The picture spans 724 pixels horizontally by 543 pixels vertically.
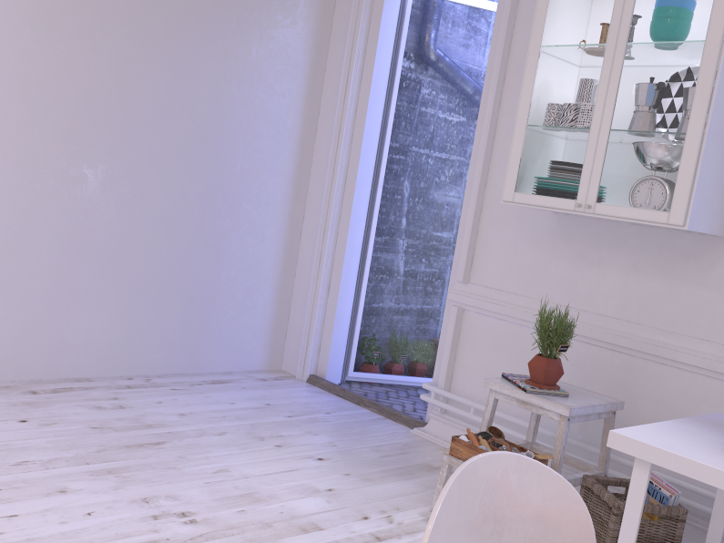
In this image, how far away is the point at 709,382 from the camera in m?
3.18

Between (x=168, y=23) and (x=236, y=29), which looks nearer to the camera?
(x=168, y=23)

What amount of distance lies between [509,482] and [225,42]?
3.73 meters

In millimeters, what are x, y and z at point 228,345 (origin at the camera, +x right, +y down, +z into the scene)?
(-805, 446, 4823)

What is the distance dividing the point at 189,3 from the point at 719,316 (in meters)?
3.00

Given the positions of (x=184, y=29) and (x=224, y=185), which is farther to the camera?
(x=224, y=185)

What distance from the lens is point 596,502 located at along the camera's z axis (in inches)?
117

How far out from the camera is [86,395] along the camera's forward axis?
3.93 m

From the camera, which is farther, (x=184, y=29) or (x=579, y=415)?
(x=184, y=29)

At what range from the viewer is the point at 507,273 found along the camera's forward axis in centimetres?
390

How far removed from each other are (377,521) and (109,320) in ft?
6.63

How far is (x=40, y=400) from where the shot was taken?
375 centimetres

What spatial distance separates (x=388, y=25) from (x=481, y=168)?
49.6 inches

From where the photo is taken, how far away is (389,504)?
125 inches

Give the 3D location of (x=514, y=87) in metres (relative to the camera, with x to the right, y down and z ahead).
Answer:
(0.73, -0.88, 3.93)

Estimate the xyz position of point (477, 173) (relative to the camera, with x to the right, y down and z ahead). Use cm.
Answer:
(57, -48, 404)

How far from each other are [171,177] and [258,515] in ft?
7.07

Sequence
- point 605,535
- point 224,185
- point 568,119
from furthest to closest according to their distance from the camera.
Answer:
point 224,185
point 568,119
point 605,535

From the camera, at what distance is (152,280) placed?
4403 millimetres

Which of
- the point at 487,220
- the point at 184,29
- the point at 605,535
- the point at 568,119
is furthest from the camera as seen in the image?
the point at 184,29

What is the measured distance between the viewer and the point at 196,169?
14.7ft

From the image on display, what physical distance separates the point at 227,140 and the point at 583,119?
2136mm

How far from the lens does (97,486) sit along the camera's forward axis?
9.47 feet
